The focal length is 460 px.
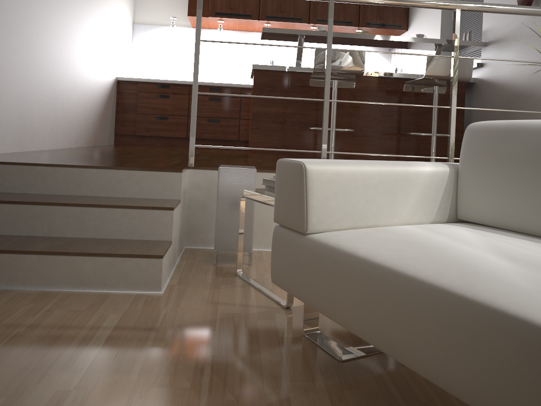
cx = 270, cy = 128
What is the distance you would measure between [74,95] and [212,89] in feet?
5.93

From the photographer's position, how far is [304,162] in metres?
1.33

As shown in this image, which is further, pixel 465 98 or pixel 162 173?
pixel 465 98

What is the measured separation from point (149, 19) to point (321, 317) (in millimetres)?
5289

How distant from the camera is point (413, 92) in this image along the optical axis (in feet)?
13.1

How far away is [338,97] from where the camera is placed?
3952 mm

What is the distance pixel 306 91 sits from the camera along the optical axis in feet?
12.9

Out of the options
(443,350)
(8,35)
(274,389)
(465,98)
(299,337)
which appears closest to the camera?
(443,350)

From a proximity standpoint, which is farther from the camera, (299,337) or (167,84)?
(167,84)

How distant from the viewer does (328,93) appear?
267 cm

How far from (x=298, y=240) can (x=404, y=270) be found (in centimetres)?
40

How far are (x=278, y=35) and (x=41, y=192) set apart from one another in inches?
87.7

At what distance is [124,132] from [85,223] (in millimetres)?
3577

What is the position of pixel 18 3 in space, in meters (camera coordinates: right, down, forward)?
(-1.64, -0.82, 3.02)

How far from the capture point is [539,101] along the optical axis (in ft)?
10.3

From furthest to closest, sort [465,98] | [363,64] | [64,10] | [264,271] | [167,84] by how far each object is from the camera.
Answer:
1. [167,84]
2. [465,98]
3. [64,10]
4. [363,64]
5. [264,271]

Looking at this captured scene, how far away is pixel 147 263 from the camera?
1.83 metres

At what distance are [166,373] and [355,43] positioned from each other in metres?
3.26

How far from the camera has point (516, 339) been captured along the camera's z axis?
737mm

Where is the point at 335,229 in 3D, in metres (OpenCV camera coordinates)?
(0.19, 0.29, 1.34)

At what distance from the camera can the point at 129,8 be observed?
589 centimetres

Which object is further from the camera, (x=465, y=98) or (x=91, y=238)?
(x=465, y=98)

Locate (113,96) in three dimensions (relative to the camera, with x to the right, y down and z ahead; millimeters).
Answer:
(-1824, -376, 5370)
